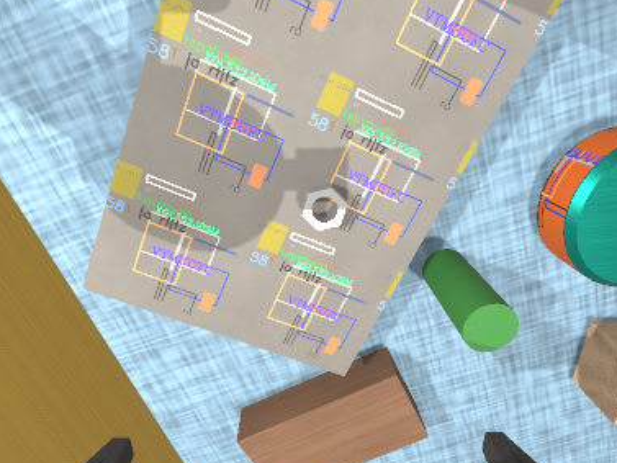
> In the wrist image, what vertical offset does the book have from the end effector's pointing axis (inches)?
up: 2.2 inches
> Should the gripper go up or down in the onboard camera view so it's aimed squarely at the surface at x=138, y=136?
up
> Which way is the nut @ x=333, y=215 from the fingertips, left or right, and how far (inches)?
right: 0.5 inches
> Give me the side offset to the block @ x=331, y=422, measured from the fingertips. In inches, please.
right: 0.6 inches
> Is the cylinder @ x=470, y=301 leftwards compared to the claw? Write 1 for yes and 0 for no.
0
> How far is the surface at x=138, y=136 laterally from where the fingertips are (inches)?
left: 3.0 inches
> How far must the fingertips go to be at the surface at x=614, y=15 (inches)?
9.9 inches
